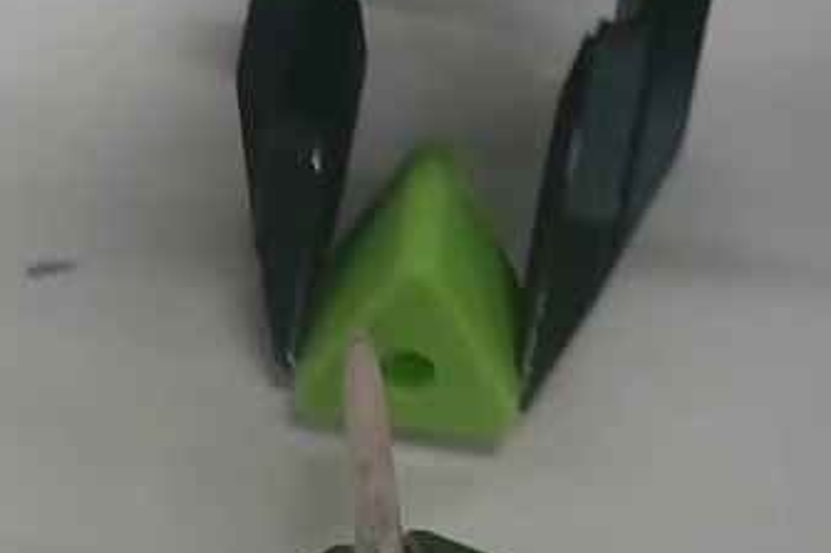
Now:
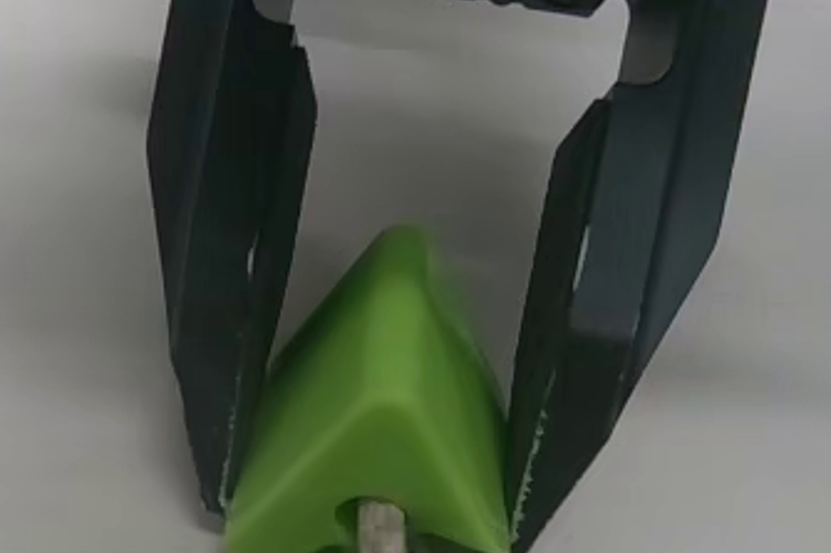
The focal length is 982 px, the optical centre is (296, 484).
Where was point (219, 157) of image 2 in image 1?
[280, 110]
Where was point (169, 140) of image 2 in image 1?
[240, 97]
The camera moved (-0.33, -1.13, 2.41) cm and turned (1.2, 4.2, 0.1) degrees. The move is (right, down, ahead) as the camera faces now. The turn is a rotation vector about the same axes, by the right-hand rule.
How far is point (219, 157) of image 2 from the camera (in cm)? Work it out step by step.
Same point in image 1: (280, 110)
Lens distortion: small
Corrected for the turn = (280, 110) rotated by (-1.2, -4.2, -0.1) degrees = (208, 132)
Parallax in y = 132 - 157 = -25 px
Pixels from centre = 132 - 484 = -352 px
Depth = (focal length × move down - pixels from centre × move ahead) / parallax = (982 × (-1.13) - (-352) × 2.41) / (-25) = (-1109.66 - (-848.32)) / (-25) = -261.34 / (-25) = 10.5 cm
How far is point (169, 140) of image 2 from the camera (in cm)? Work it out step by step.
Same point in image 1: (240, 97)
Lens distortion: small
Corrected for the turn = (240, 97) rotated by (-1.2, -4.2, -0.1) degrees = (167, 118)
Parallax in y = 118 - 140 = -22 px
Pixels from centre = 118 - 484 = -366 px
Depth = (focal length × move down - pixels from centre × move ahead) / parallax = (982 × (-1.13) - (-366) × 2.41) / (-22) = (-1109.66 - (-882.06)) / (-22) = -227.6 / (-22) = 10.3 cm
